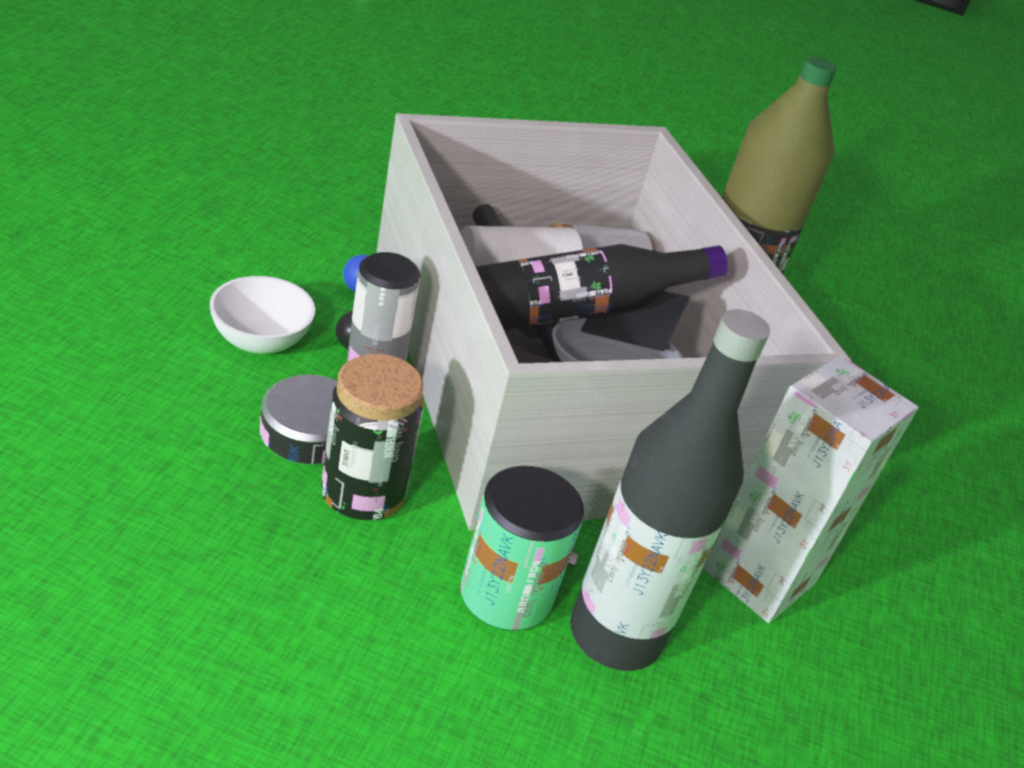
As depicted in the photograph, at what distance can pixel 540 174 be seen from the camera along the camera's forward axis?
1.134 m

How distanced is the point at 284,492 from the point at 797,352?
1.491ft

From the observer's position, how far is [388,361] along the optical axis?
82.1cm

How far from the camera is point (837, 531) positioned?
83.7 centimetres

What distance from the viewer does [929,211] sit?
1.525 metres

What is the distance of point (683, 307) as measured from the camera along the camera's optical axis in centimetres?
97.1

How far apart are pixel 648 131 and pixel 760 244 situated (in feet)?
0.599

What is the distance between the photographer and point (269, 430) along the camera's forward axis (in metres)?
0.882

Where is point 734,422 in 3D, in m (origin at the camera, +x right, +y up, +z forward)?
(0.142, -0.025, 0.673)

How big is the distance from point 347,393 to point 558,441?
6.70 inches

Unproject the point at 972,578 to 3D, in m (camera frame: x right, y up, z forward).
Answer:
(0.414, -0.175, 0.950)

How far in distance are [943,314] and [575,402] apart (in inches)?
27.56

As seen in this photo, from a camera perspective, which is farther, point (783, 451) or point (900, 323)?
point (900, 323)

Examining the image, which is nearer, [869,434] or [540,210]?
[869,434]

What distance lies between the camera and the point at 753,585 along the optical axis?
85.8 centimetres

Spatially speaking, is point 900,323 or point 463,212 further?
point 900,323

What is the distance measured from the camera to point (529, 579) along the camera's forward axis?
2.500 ft
